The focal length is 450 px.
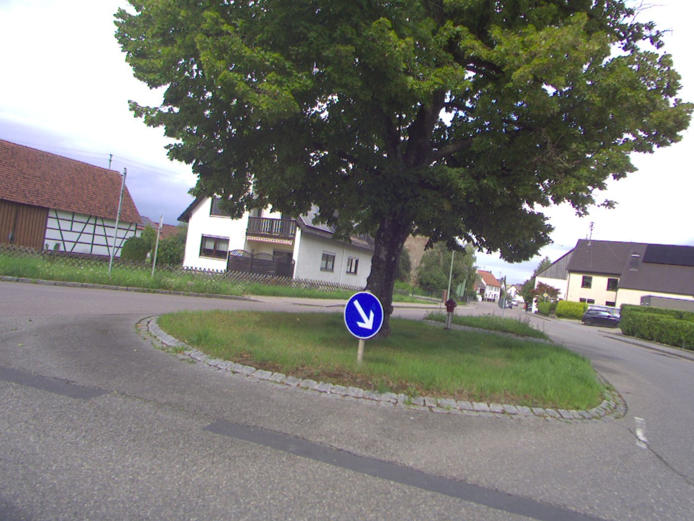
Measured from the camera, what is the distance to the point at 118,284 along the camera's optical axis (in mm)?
14239

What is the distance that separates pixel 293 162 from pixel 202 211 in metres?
26.2

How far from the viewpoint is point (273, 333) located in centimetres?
828

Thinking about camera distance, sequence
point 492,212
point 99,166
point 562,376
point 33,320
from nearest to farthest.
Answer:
point 562,376 → point 33,320 → point 492,212 → point 99,166

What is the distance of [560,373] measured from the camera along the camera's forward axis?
7.50 m

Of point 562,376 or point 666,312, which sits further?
point 666,312

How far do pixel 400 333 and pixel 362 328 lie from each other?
465 centimetres

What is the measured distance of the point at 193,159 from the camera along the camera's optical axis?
7.58 m

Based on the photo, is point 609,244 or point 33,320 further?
point 609,244

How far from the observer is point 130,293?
1371cm

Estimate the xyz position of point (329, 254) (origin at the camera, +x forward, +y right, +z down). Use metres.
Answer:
(32.30, -1.20, -0.43)

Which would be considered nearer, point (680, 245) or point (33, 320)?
point (33, 320)

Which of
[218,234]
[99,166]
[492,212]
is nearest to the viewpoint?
[492,212]

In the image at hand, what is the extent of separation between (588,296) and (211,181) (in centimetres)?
4667

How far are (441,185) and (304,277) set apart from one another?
22445mm

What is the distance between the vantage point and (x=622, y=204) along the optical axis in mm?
6603

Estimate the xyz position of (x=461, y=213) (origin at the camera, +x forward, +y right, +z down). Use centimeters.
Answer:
(830, 216, -84)

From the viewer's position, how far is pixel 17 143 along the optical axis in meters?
39.8

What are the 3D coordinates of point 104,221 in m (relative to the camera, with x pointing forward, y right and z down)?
(42.34, -21.94, -3.36)

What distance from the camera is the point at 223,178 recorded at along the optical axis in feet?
26.4

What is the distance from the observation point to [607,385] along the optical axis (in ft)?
25.3

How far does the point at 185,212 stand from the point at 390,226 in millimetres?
27506

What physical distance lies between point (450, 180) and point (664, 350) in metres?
16.7
